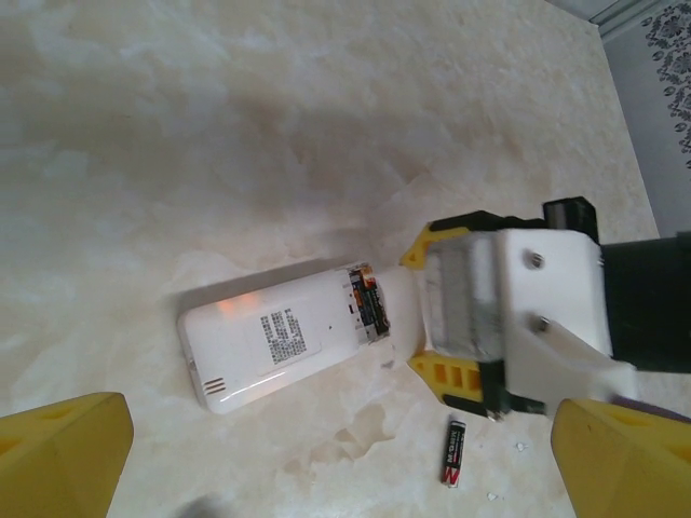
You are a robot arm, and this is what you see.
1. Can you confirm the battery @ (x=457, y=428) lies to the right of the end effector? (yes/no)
Yes.
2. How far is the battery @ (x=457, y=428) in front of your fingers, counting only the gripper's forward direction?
148 millimeters or so.
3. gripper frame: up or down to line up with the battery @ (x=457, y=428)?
Shift down.
